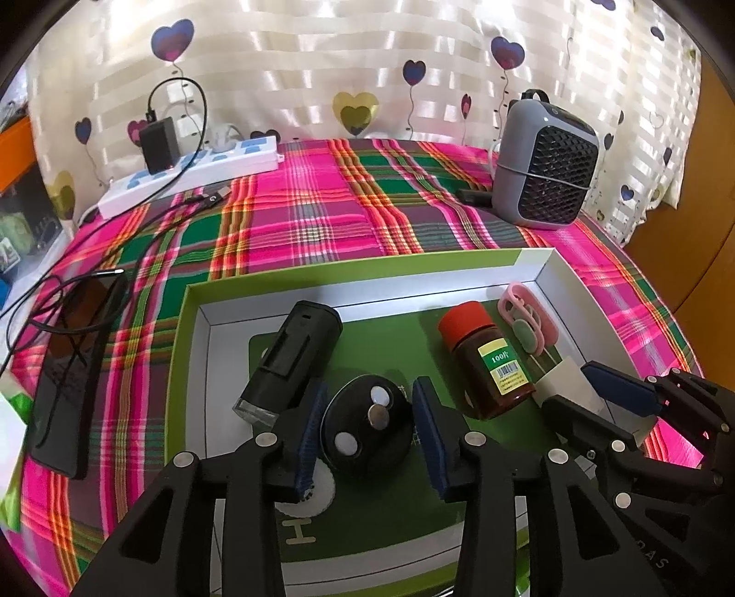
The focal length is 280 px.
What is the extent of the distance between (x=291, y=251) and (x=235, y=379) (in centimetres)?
10.2

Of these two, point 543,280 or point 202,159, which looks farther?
point 202,159

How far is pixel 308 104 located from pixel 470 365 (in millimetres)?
400

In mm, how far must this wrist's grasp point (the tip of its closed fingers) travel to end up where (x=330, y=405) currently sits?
27

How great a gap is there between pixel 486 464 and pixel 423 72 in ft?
1.54

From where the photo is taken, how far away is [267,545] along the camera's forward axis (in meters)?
0.04

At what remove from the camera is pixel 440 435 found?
8.0 cm

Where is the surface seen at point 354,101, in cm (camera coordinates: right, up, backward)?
(-1.8, 30.9, -33.2)

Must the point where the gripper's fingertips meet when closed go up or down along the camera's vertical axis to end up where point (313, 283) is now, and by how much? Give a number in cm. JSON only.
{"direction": "up", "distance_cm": 4.9}

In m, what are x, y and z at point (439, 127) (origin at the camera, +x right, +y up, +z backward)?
(0.122, 0.309, -0.392)

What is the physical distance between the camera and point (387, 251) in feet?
0.67

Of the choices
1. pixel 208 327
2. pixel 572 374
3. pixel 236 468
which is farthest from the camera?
pixel 208 327

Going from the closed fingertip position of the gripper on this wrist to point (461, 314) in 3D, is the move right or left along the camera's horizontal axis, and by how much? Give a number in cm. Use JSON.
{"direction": "right", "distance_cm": 4.7}

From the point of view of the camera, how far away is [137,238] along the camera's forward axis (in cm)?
20.4

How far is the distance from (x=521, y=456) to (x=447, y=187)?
290 millimetres

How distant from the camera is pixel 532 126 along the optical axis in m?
0.17

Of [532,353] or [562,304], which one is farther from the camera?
[562,304]

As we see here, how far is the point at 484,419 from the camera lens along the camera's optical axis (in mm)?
121

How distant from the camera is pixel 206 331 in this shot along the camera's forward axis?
0.14 metres

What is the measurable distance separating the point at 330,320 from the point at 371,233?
0.10 metres

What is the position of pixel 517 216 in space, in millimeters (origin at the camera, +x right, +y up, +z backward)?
(143, 91, -231)

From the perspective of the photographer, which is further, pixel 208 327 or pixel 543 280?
pixel 543 280

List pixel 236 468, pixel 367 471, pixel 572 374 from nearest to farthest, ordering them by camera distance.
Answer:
pixel 236 468
pixel 367 471
pixel 572 374

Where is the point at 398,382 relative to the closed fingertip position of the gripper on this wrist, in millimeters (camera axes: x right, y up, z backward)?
(16, -1, -7)

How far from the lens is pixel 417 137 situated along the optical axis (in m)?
0.41

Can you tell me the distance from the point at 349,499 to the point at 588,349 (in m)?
0.17

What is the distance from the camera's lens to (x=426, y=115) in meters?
0.37
